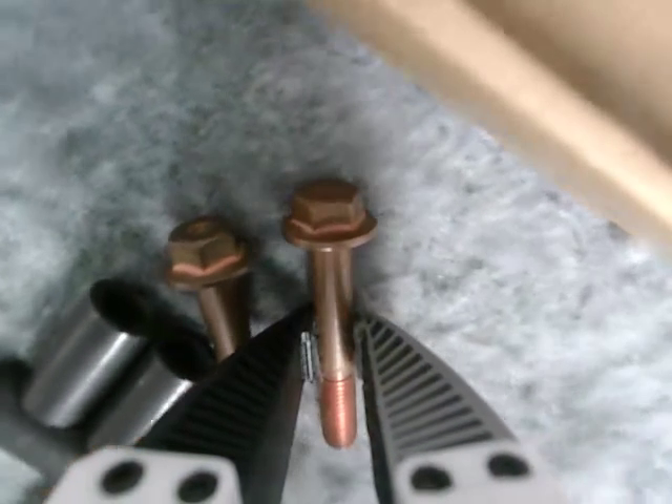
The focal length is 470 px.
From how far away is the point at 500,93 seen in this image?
0.163ft

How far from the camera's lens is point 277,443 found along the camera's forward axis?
9.4cm

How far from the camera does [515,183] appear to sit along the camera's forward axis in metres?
0.11

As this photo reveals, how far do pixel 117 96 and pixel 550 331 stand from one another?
115 millimetres

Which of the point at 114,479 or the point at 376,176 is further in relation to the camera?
the point at 376,176

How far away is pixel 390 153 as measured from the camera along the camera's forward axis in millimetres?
104

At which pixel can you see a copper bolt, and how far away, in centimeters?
[330, 264], 10.3 centimeters

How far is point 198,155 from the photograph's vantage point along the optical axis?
0.10m

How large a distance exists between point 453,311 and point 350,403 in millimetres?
35

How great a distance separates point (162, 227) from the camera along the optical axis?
0.11 meters

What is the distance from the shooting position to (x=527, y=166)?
106 millimetres

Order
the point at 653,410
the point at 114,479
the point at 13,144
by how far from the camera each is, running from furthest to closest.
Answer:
the point at 653,410 → the point at 13,144 → the point at 114,479

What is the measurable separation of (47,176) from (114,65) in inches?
1.14

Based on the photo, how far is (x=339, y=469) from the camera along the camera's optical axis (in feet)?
0.45

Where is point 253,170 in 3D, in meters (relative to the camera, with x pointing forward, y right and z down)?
(0.104, -0.018, -0.018)

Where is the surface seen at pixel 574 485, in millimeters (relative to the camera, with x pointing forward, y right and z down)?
(142, 71, 70)

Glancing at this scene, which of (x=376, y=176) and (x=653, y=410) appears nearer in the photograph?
(x=376, y=176)
